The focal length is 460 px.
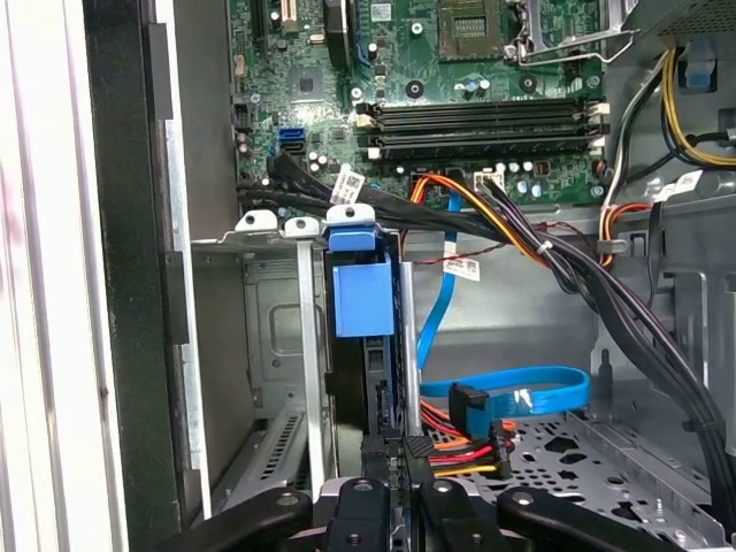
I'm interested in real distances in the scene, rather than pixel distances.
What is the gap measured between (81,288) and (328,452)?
25.1 cm

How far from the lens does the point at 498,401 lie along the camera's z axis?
18.0cm

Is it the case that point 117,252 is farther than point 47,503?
No

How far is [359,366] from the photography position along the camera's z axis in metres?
0.172

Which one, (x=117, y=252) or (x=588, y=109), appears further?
(x=588, y=109)

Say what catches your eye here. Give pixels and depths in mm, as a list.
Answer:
- metal drive cage (277, 332): 323 mm

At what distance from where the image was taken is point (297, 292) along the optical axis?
32.2 cm

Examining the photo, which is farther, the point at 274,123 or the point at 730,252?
the point at 274,123

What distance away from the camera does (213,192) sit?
238 mm

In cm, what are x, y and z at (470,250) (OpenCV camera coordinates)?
(6.2, -1.8, 26.8)

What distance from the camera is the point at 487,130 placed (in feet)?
0.981

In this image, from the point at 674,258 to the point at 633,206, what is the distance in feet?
0.169

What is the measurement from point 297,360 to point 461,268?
0.445 ft

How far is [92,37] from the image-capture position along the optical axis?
0.477 ft

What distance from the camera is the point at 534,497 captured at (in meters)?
0.107

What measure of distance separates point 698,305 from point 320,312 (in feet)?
0.625

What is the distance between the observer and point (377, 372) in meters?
0.173

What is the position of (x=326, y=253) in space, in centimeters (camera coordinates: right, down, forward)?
(-1.4, -1.0, 16.8)
